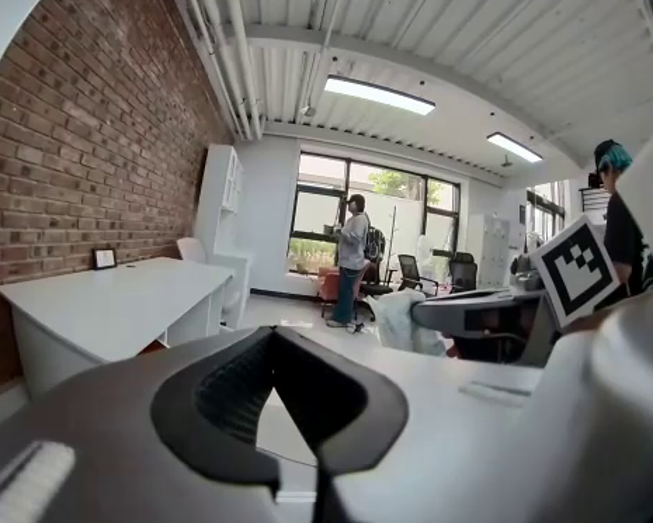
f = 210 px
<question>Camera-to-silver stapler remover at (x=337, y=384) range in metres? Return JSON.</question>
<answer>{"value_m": null}</answer>
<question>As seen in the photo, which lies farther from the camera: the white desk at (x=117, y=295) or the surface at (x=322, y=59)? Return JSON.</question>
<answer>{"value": "surface at (x=322, y=59)"}</answer>
